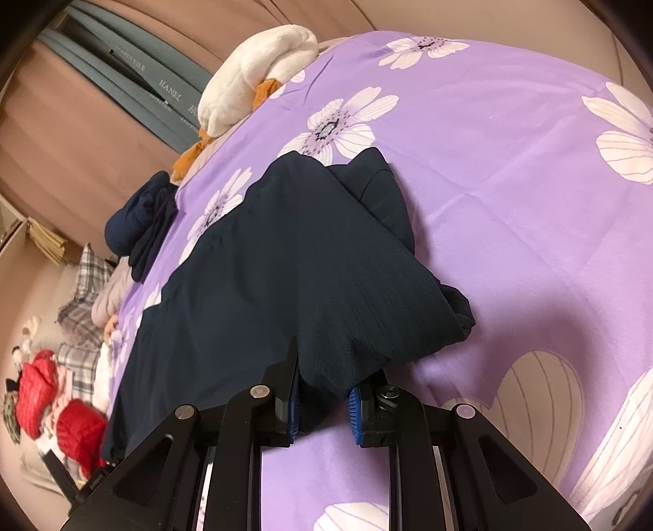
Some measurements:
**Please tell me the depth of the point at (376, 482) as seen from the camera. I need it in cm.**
9.8

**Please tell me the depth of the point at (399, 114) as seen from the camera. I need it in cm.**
24.1

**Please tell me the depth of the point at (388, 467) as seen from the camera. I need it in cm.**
10.0

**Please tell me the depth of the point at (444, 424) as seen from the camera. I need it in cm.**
6.6

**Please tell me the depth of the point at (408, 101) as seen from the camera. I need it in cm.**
24.4

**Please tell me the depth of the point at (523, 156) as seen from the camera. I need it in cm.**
12.5

